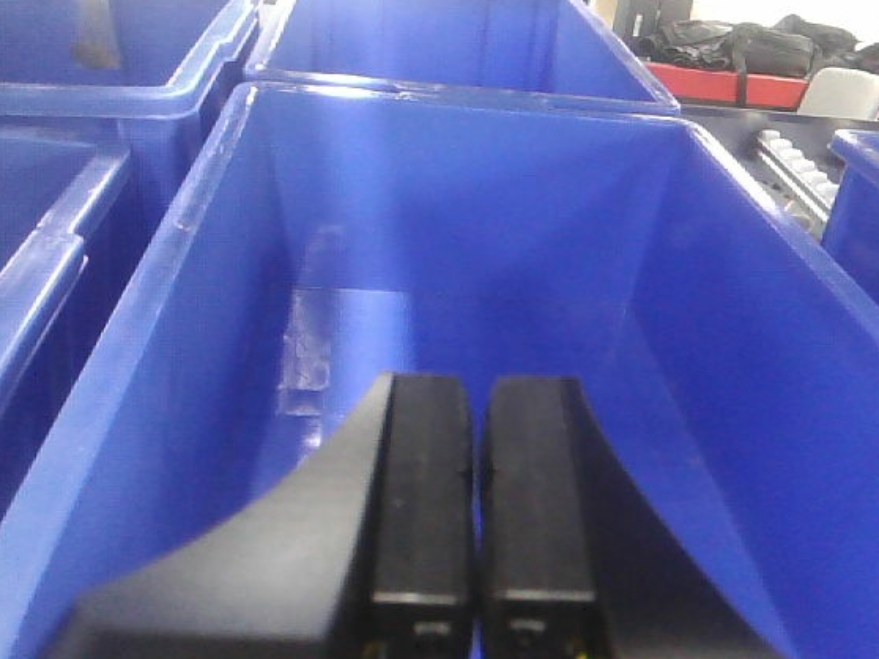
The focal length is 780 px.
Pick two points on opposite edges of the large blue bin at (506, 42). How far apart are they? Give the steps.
Real size ≈ 34.1 cm
Endpoints: (274, 20), (632, 54)
Size in pixels = √((632 - 274)² + (54 - 20)²) = 360 px
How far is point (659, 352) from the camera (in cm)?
59.5
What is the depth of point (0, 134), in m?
0.444
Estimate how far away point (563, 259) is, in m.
0.642
